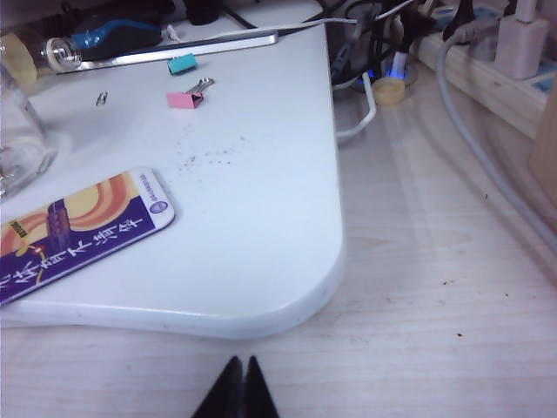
Seen from the camera, the point at [519, 100] lies at a depth of 0.311 meters.
Seen from the camera, the point at [222, 33] lies at a depth of 0.417 meters.
Seen from the camera, the point at [35, 172] lies at a depth of 0.287 meters.
Seen from the camera, the point at [216, 98] lies at a depth of 0.330 meters.
Seen from the camera, the point at [312, 353] lies at a depth of 0.215 meters.
